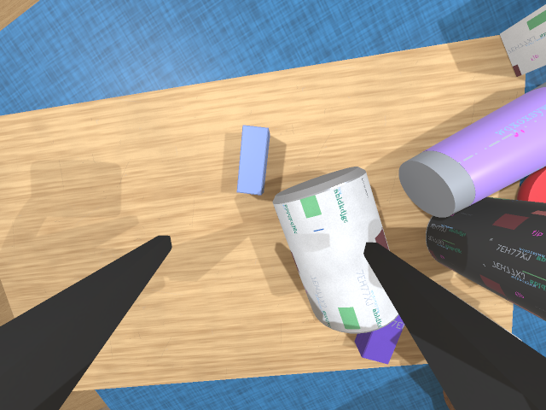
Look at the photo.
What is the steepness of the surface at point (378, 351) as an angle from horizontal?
0°
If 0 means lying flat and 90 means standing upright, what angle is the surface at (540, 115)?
35°
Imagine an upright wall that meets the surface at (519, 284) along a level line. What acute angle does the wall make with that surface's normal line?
90°
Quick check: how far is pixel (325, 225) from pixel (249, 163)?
81mm
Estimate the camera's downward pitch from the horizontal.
81°
